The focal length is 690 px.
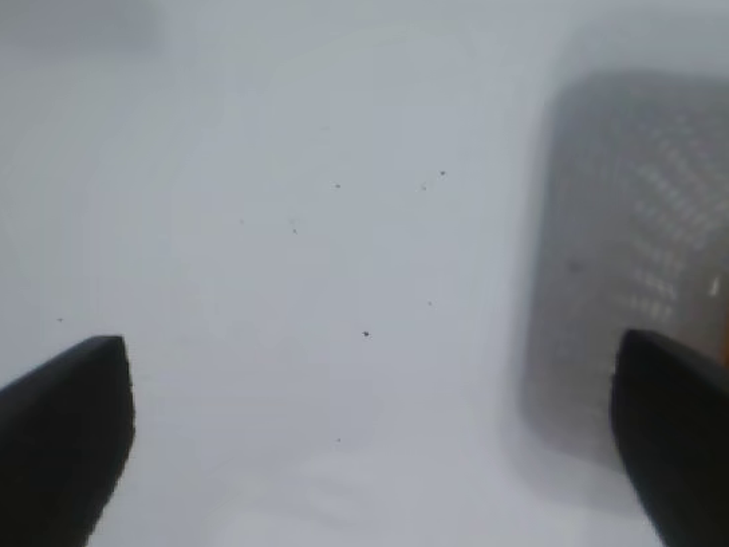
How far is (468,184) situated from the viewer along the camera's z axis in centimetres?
30.1

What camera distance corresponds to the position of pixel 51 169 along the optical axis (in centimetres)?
30.4

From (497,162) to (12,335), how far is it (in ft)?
0.76

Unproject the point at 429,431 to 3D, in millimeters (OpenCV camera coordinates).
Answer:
(31, 74, 329)

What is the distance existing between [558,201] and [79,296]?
0.716ft

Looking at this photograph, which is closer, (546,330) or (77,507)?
(77,507)

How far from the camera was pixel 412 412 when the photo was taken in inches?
12.88

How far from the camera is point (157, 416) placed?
33.0cm

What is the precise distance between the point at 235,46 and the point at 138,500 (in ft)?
0.71

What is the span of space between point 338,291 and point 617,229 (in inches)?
5.01

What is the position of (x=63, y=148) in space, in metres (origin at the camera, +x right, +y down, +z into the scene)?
(-0.130, -0.054, 0.302)

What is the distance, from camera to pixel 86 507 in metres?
0.11

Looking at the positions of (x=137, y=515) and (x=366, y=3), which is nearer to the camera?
(x=366, y=3)

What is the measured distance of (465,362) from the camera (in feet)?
1.05

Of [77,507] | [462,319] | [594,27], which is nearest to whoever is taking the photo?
[77,507]

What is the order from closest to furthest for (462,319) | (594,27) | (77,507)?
(77,507) < (594,27) < (462,319)

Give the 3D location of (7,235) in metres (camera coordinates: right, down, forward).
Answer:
(-0.158, -0.017, 0.311)

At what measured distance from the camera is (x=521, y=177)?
0.30 metres

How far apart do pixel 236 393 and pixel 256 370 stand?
0.048ft

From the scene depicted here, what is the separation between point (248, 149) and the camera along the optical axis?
30.0cm

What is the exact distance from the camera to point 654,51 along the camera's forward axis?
0.29 m

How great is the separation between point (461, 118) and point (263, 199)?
9.4 centimetres

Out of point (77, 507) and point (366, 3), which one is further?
point (366, 3)
